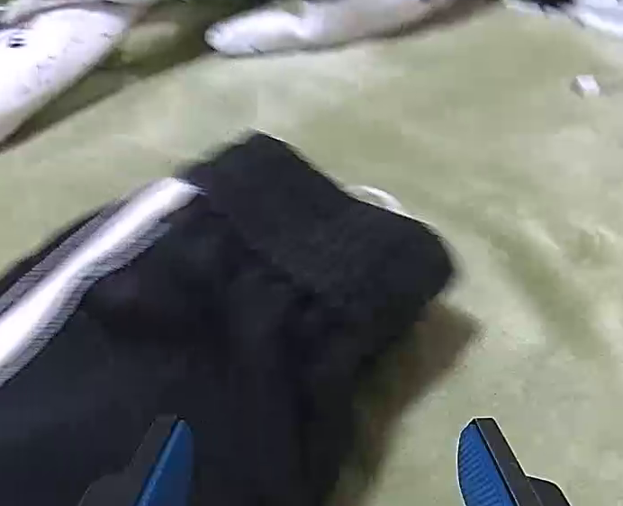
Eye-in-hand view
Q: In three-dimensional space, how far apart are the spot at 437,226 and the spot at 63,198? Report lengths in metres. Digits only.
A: 0.316
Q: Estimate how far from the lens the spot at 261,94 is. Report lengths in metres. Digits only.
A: 0.497
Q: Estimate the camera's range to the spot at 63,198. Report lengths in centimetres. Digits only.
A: 43.5
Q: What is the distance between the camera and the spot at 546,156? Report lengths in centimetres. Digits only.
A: 31.1
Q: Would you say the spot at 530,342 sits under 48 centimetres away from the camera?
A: Yep.
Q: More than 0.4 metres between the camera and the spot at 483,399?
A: Nope.
